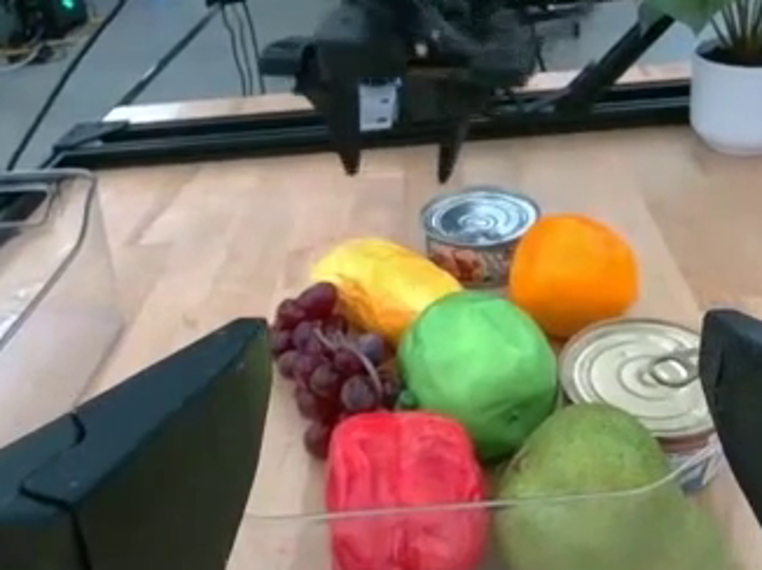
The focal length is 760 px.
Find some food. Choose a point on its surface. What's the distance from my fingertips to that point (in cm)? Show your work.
Where the fingertips would meet: pixel (482, 338), depth ≈ 11.0 cm
Food: pixel (597, 550), depth ≈ 27.2 cm
Forward = object depth − fingertip depth = 27.2 − 11.0 = 16.2 cm
Right of the fingertips ≈ 5.7 cm
Down from the fingertips ≈ 10.5 cm
Total distance = √(forward² + right² + down²) = √(16.2² + 5.7² + 10.5²) = 20.1 cm
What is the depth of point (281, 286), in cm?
53.8
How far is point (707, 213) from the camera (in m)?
0.574
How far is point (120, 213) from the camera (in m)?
0.662
